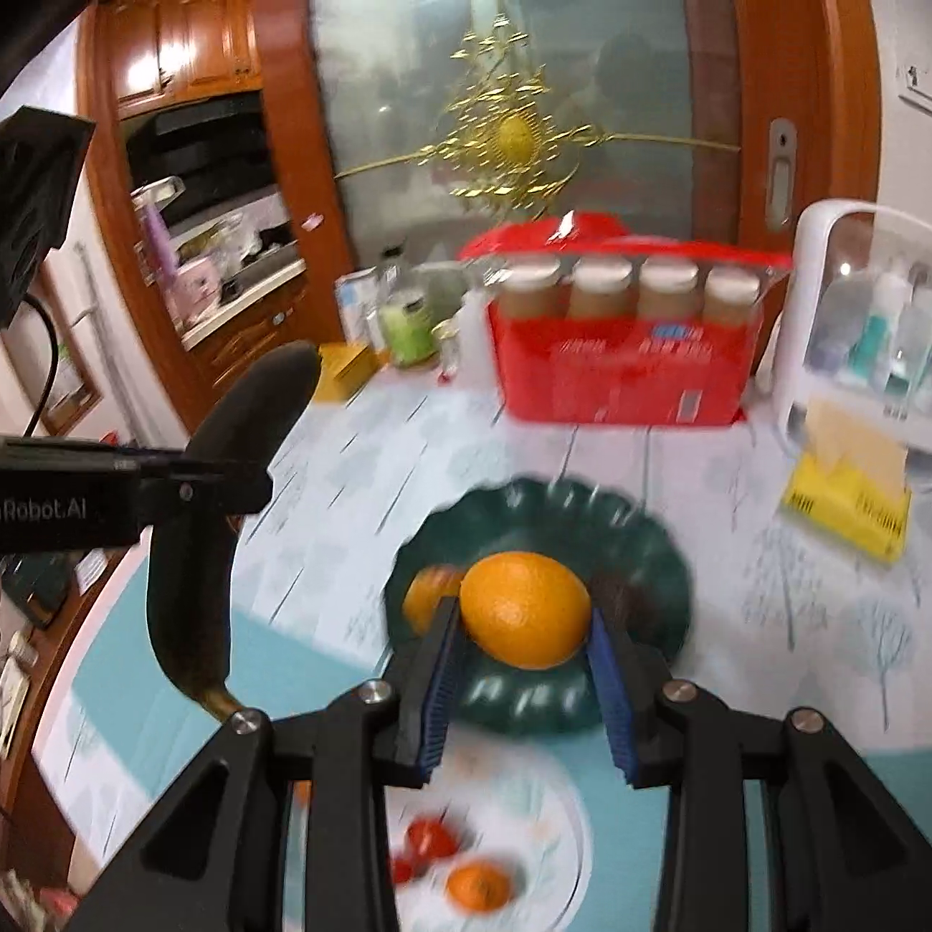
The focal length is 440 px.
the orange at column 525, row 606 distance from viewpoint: 11.2 cm
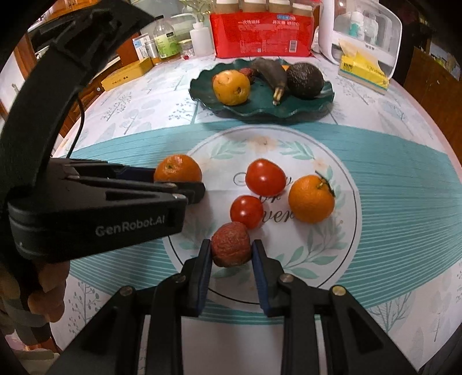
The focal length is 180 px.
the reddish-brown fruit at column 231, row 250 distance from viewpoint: 10.5 cm
